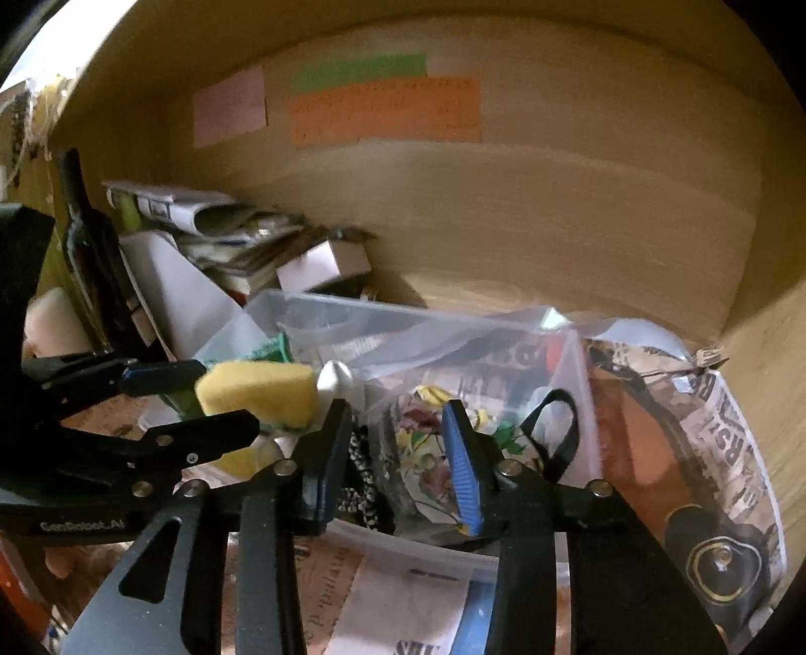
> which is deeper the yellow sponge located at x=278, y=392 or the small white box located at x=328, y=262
The small white box.
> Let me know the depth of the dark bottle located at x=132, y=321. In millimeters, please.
243 millimeters.
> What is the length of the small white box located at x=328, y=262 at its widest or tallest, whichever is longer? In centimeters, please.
9.5 centimeters.
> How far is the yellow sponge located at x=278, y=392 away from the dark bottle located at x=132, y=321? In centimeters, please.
24.0 centimeters.
